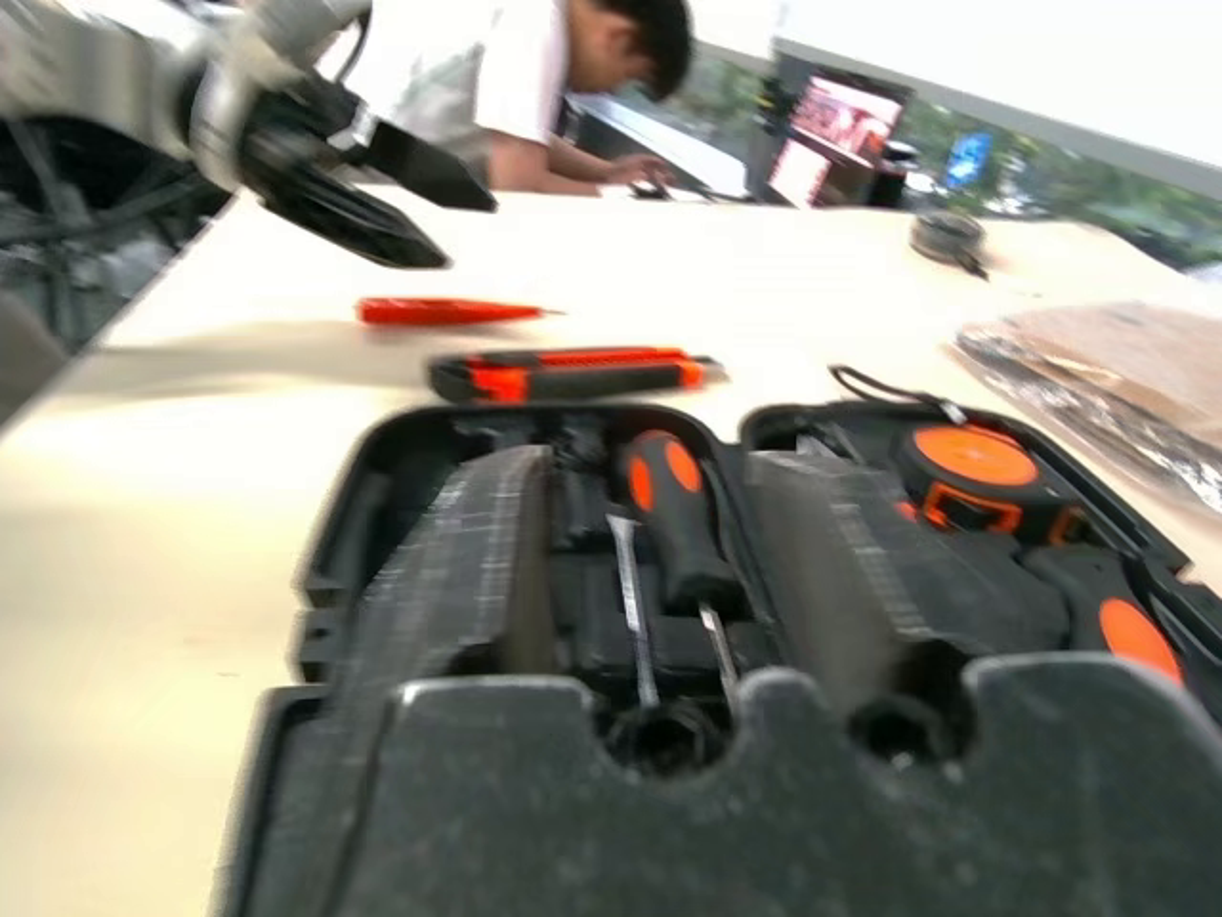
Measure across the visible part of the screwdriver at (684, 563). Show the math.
Physical size ≈ 2.0 cm
Edge pixels: (663, 571), (719, 553)
Size in pixels = √((719 - 663)² + (571 - 553)²) = 59 px
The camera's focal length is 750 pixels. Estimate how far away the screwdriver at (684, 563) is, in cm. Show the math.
Distance from the camera = focal length · physical size / size in pixels = 750 · 2.0 / 59 = 25.4 cm
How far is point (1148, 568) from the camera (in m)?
0.253
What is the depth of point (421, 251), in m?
0.354
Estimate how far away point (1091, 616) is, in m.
0.235
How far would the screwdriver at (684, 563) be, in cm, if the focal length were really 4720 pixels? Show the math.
Distance from the camera = focal length · physical size / size in pixels = 4720 · 2.0 / 59 = 160.0 cm
